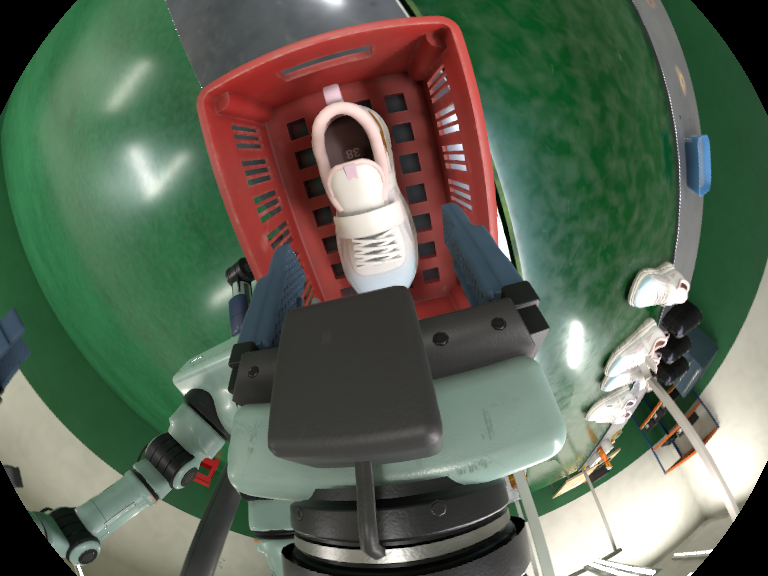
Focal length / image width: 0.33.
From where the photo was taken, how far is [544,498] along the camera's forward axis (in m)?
2.453

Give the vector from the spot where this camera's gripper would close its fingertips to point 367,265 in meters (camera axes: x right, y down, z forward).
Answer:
(-0.009, 0.003, 0.139)

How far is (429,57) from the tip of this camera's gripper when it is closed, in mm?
199

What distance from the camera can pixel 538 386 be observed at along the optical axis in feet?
0.169

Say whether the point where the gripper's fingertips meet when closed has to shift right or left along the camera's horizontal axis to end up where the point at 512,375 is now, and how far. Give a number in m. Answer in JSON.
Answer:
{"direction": "right", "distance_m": 0.042}

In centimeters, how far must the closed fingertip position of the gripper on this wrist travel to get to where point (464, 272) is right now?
6.3

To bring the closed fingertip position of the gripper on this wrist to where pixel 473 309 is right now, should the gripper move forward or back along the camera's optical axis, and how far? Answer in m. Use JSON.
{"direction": "back", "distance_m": 0.082}

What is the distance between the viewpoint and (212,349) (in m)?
0.465

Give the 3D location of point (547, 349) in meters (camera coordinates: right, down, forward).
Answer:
(0.410, 0.154, 0.532)

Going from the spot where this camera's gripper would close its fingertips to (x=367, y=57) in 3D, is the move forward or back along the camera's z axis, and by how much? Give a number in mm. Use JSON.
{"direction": "forward", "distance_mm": 23}

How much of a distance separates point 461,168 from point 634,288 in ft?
1.893

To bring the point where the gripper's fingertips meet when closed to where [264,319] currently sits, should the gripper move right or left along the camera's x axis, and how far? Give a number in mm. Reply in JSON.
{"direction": "left", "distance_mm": 44}

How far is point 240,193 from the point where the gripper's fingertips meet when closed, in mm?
146

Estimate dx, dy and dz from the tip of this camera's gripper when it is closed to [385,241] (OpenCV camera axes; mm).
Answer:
(12, -21, 113)

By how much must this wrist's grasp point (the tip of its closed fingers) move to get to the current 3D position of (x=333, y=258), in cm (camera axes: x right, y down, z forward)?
(-6.4, -1.4, 21.1)

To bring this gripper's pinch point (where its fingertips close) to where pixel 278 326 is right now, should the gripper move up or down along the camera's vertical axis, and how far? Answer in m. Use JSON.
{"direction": "down", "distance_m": 0.048}

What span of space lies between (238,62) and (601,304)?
88.3 cm

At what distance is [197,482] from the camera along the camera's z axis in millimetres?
2201

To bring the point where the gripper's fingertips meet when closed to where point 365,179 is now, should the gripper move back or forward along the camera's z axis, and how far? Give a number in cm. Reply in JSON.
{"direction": "forward", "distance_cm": 4.7}

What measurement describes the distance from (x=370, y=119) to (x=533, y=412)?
23.8cm
